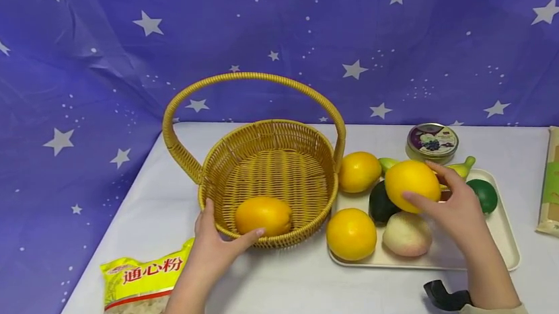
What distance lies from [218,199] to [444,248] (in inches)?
15.65

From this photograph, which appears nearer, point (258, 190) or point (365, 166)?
point (365, 166)

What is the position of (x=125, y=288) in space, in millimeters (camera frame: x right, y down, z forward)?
(-211, 205, 470)

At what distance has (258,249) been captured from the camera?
0.520 metres

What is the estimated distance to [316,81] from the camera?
618 mm

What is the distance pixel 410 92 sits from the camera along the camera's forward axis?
2.007ft

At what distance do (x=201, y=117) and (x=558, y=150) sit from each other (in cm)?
75.7

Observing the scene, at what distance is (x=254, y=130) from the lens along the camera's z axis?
630 mm

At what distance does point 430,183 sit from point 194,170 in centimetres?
36.8

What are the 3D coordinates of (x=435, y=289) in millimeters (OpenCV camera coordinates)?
(204, 196, 381)

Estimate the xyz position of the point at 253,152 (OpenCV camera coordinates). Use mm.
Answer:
(-50, -10, 660)

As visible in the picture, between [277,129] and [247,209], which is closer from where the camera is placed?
[247,209]

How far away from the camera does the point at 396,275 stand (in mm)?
460

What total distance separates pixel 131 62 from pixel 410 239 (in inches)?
22.64

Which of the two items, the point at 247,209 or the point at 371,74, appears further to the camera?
the point at 371,74

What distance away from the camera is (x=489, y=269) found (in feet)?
1.059

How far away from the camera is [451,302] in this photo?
0.357 m

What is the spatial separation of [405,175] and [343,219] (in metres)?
0.119

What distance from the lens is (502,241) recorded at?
45.4 centimetres

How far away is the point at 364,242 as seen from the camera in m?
0.444

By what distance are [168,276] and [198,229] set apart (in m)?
0.084
